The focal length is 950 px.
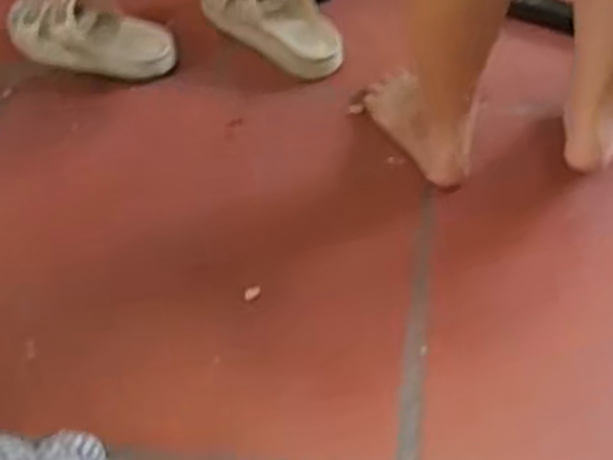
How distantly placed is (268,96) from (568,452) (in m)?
0.55

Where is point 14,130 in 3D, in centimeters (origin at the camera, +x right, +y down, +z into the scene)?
(-33.0, -11.2, 110.3)

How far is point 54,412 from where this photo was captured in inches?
34.07

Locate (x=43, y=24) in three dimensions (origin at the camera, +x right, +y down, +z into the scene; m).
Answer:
(-0.318, -0.248, 1.181)

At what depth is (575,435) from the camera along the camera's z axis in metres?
0.83

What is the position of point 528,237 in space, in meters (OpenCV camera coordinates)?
(0.243, 0.008, 1.030)

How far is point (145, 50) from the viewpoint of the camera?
3.849 ft

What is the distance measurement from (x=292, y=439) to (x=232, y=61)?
0.53m

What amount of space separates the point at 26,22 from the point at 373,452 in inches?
28.26

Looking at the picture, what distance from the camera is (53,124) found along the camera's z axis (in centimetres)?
110.8

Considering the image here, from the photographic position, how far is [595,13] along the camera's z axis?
2.878 feet

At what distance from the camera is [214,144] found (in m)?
1.08

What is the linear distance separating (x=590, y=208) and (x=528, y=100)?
0.594 feet

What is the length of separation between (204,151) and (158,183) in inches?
2.62

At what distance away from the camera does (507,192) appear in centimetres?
106.3

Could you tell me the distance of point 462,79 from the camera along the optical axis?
36.19 inches

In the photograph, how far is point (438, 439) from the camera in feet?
2.73

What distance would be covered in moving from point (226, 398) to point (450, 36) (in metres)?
0.39
